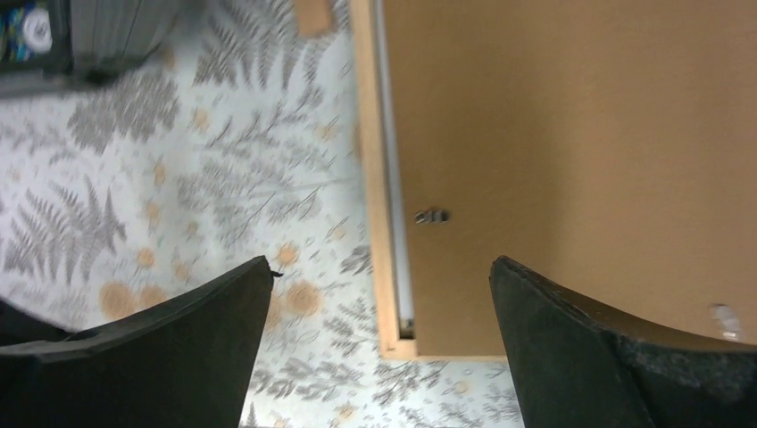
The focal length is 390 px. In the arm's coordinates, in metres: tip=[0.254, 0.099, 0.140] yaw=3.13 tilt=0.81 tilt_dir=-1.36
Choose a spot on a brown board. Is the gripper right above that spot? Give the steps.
Brown board: pixel (574, 104)
Spot straight below the gripper: (420, 231)
Error right in the picture: about 0.094 m
Error up in the picture: about 0.079 m
Picture right, in the arm's axes = (cos(yaw), sin(yaw)) = (cos(3.13), sin(3.13)) = (-1.000, 0.012)
Picture up, in the arm's axes = (-sin(yaw), cos(yaw)) = (-0.012, -1.000)
Move = error right * picture right + error up * picture up = 0.094 * (-1.000, 0.012) + 0.079 * (-0.012, -1.000) = (-0.095, -0.078) m
New position = tip + move = (0.254, 0.099) + (-0.095, -0.078) = (0.159, 0.021) m
Distance to move = sqrt((-0.095)^2 + (-0.078)^2) = 0.123 m
Lined up (within 0.02 m)? 0.123 >= 0.02, so no
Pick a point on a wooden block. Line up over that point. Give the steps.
Wooden block: pixel (319, 20)
Spot straight below the gripper: (420, 231)
Error right in the picture: about -0.072 m
Error up in the picture: about 0.147 m
Picture right, in the arm's axes = (cos(yaw), sin(yaw)) = (cos(3.13), sin(3.13)) = (-1.000, 0.012)
Picture up, in the arm's axes = (-sin(yaw), cos(yaw)) = (-0.012, -1.000)
Move = error right * picture right + error up * picture up = -0.072 * (-1.000, 0.012) + 0.147 * (-0.012, -1.000) = (0.070, -0.148) m
New position = tip + move = (0.254, 0.099) + (0.070, -0.148) = (0.324, -0.049) m
Distance to move = sqrt(0.070^2 + (-0.148)^2) = 0.164 m
Already lined up (within 0.02 m)? 0.164 >= 0.02, so no
